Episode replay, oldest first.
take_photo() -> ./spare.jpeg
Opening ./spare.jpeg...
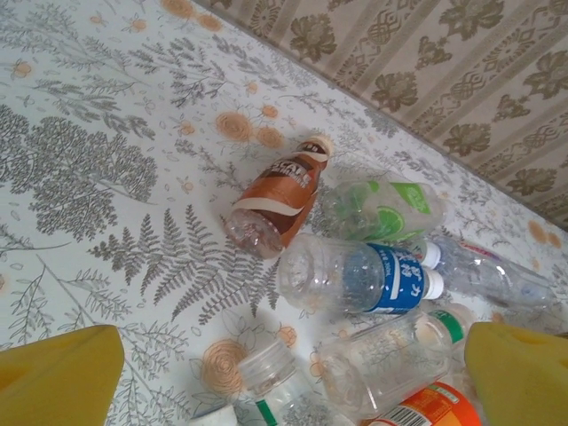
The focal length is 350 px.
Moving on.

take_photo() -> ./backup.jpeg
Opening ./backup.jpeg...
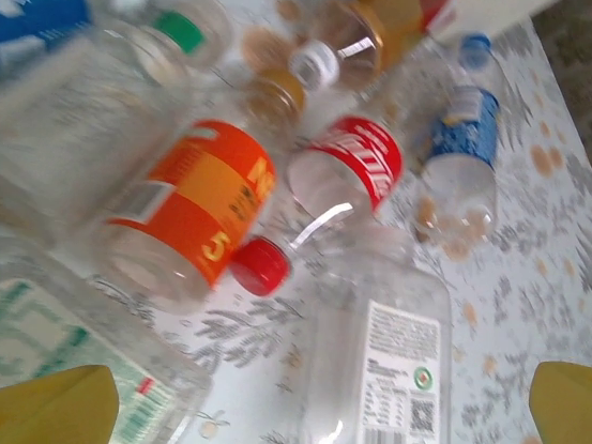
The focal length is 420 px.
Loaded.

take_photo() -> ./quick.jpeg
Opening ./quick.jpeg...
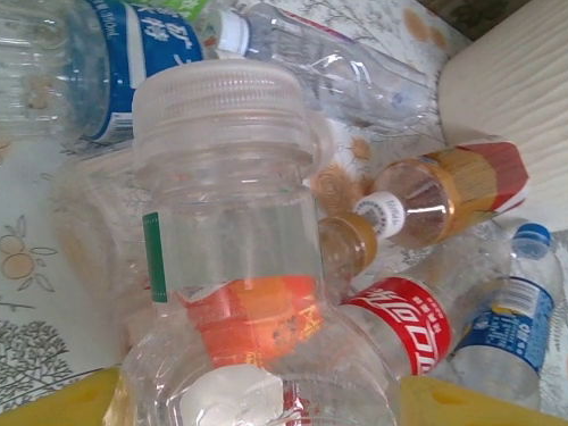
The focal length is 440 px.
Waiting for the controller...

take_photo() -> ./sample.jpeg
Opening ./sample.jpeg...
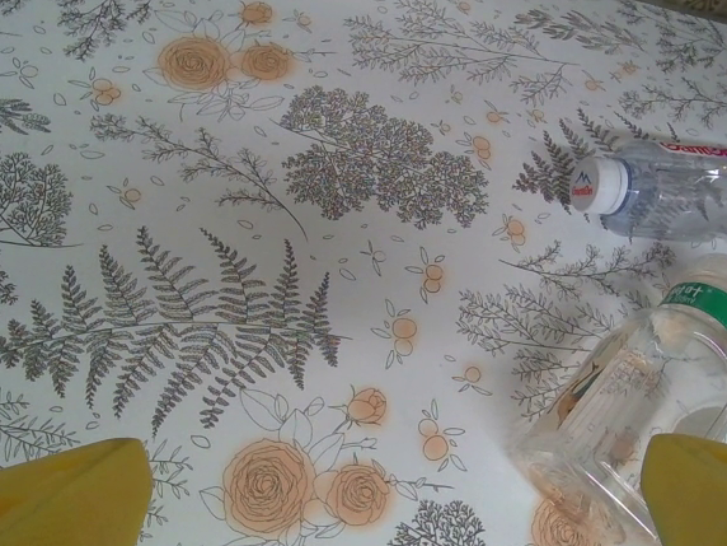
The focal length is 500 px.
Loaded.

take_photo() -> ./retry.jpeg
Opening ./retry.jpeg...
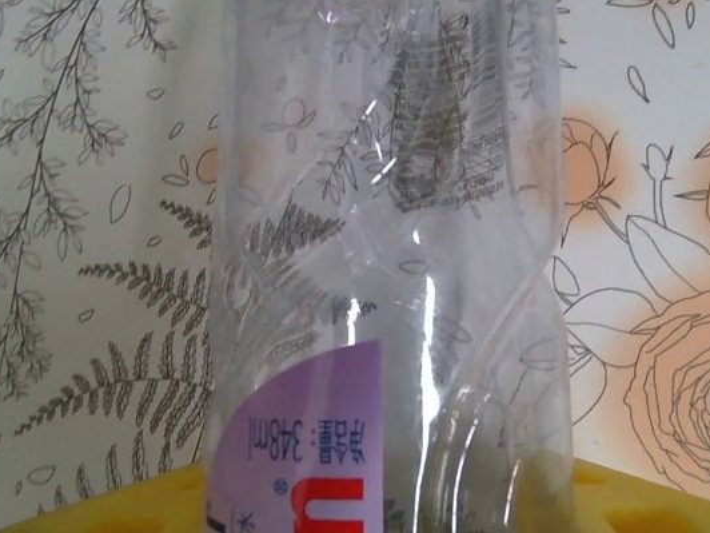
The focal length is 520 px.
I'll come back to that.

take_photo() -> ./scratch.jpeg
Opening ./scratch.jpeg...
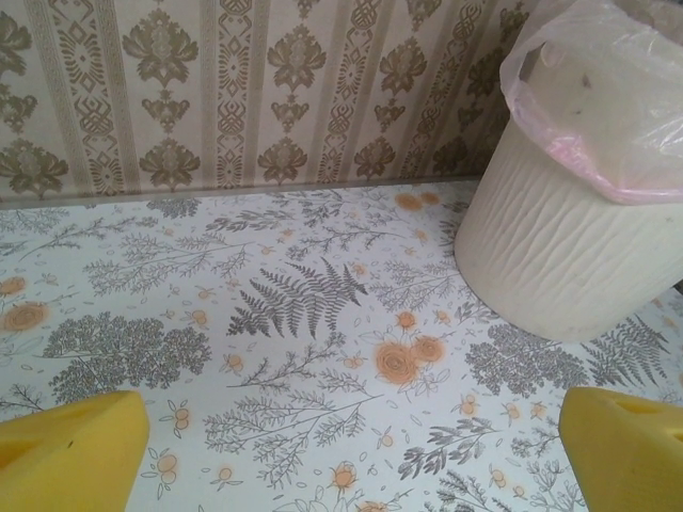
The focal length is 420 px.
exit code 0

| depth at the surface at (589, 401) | 8.4 cm |
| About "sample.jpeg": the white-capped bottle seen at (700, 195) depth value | 26.3 cm |
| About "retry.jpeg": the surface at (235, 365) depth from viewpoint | 11.9 cm |
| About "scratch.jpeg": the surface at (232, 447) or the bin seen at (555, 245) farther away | the bin seen at (555, 245) |
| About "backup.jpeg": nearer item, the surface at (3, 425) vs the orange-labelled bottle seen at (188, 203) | the surface at (3, 425) |
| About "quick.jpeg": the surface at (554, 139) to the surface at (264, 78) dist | 36.9 cm |
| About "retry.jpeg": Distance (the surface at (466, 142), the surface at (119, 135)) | 9.1 cm |
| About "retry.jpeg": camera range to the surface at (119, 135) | 14.0 cm |
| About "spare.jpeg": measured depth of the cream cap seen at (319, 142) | 36.7 cm |
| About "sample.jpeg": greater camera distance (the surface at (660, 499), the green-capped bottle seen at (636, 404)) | the green-capped bottle seen at (636, 404) |
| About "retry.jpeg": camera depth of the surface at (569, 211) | 10.7 cm |
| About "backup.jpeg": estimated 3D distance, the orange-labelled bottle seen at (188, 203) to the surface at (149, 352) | 6.4 cm |
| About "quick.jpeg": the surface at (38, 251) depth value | 19.4 cm |
